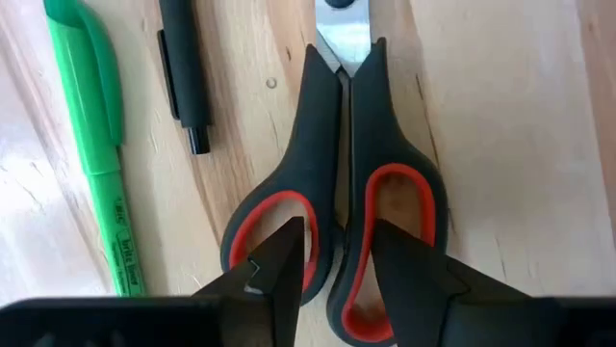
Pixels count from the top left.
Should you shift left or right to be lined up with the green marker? left
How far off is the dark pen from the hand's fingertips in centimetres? about 7.2 centimetres
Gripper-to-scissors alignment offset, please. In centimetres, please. right 0.2 centimetres and up 2.4 centimetres
